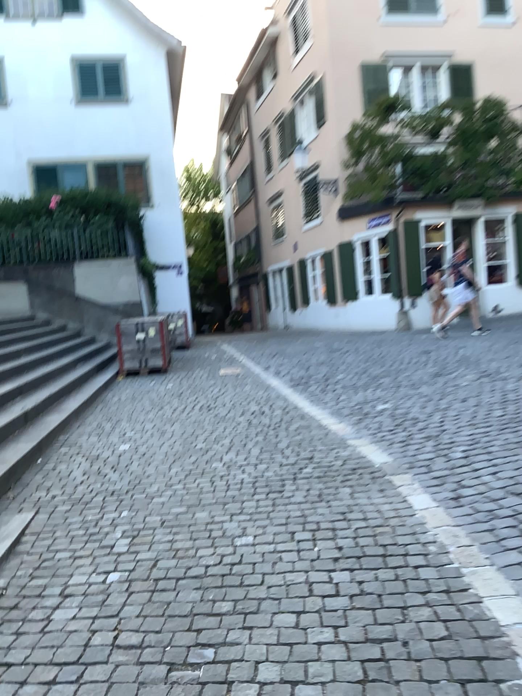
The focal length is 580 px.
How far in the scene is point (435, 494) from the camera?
3424 millimetres

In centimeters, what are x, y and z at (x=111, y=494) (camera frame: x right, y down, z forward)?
(-97, 101, 380)

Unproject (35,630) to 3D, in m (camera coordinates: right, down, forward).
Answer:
(-0.90, 1.16, 2.32)

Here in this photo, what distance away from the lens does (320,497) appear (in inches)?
139

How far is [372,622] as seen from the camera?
222 centimetres

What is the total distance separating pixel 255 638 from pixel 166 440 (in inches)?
115

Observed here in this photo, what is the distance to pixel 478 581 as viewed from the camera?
8.02 feet

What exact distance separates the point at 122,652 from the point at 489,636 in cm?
133

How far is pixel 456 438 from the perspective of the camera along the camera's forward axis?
14.4 feet

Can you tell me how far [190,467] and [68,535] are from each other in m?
1.20

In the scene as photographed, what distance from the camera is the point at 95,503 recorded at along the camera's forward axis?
367 cm

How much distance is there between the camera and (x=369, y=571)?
2596 mm

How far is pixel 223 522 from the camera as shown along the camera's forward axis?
3244mm

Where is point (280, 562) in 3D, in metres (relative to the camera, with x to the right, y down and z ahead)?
(0.09, 1.04, 2.72)

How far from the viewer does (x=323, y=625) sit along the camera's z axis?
2.22 metres

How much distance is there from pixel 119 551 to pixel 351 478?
1579 mm
